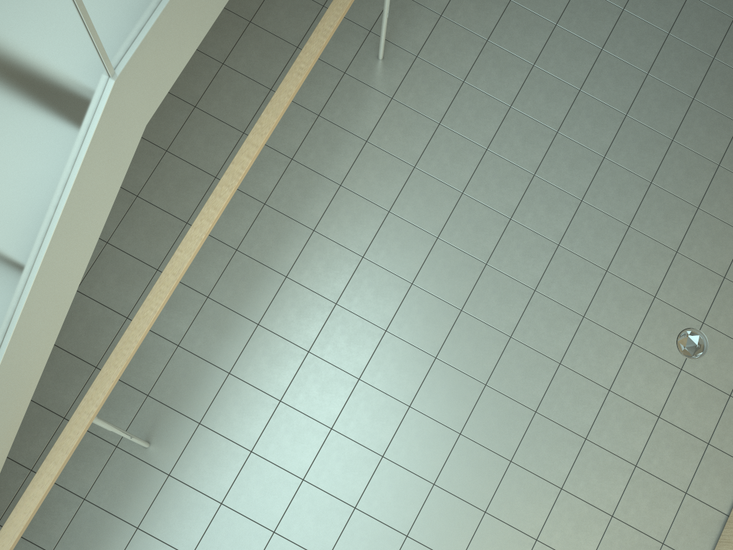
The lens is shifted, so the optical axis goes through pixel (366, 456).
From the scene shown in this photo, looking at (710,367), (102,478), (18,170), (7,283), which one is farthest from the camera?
(710,367)

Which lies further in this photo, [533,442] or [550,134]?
[550,134]

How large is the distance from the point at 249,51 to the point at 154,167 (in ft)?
3.04

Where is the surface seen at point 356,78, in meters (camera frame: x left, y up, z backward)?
(0.06, 2.27, -3.65)

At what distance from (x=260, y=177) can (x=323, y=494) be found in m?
1.88

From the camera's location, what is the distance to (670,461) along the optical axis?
11.4 ft

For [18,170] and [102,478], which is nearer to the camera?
[18,170]

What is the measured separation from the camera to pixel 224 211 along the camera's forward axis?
349 cm

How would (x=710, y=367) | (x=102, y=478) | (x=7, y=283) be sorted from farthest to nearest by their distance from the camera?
(x=710, y=367) → (x=102, y=478) → (x=7, y=283)

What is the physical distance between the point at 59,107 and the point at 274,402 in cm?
185

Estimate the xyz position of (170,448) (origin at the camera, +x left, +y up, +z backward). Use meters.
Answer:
(1.06, 0.05, -3.30)

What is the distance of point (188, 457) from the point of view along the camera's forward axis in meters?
3.30

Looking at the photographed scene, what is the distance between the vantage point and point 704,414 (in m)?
3.52

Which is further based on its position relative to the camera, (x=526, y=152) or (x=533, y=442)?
(x=526, y=152)

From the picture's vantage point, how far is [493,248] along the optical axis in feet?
11.7

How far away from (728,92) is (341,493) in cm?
347

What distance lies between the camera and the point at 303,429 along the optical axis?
3.36 m

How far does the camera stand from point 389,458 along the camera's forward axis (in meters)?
3.37

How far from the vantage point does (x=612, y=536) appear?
339 cm

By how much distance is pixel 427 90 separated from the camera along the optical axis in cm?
367

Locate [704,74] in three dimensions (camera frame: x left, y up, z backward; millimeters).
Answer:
(-2114, 2388, -3800)

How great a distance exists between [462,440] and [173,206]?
83.5 inches

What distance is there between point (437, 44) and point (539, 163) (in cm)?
97
